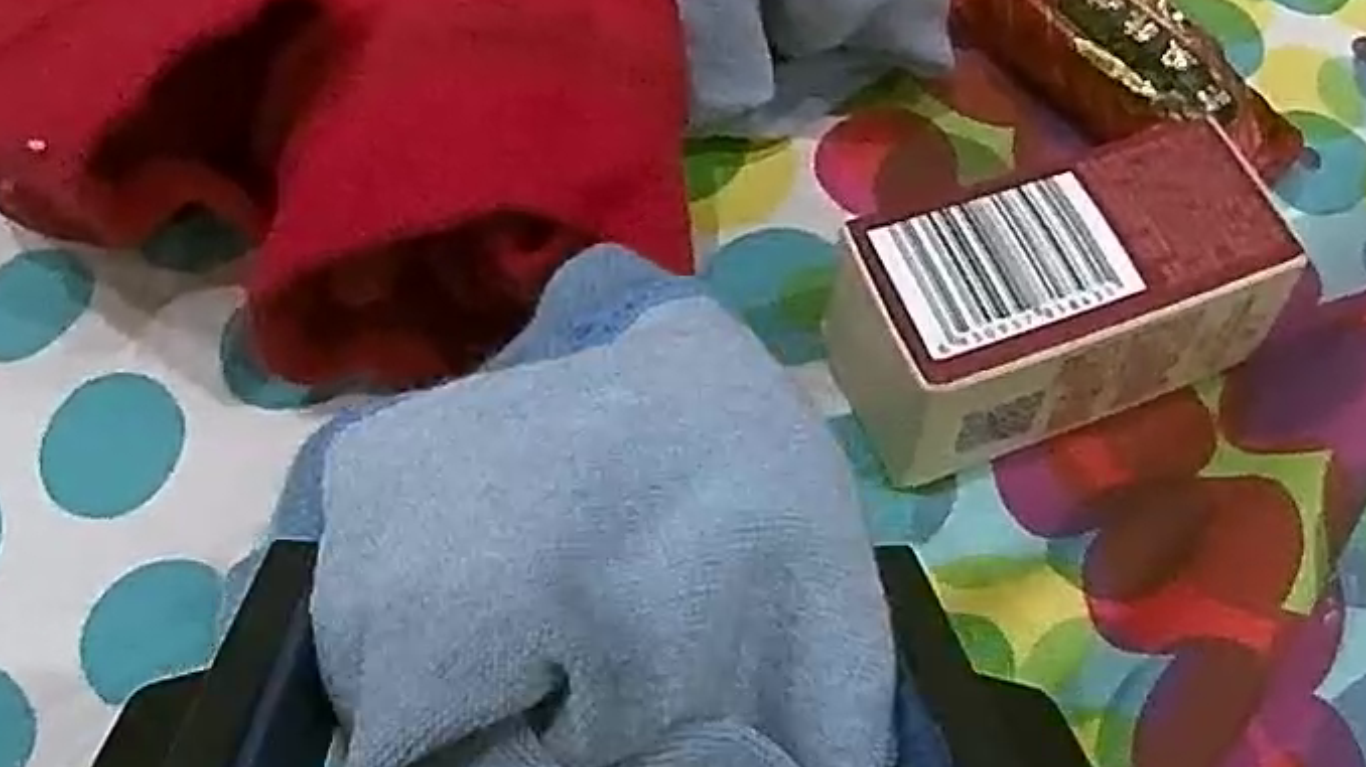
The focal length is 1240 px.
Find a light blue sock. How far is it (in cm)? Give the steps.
Position in the image: (595, 594)
Edge pixels: (322, 661), (861, 515)
Size in pixels = sqrt((861 - 322)**2 + (661 - 515)**2) = 558 px
Real size ~ 4.7 cm
Depth = focal length * real size / size in pixels = 1240 * 4.7 / 558 = 10.4 cm
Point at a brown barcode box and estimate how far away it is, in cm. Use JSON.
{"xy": [988, 321], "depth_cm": 14.8}
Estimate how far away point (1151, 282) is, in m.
0.149
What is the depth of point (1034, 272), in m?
0.152
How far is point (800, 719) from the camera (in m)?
0.093
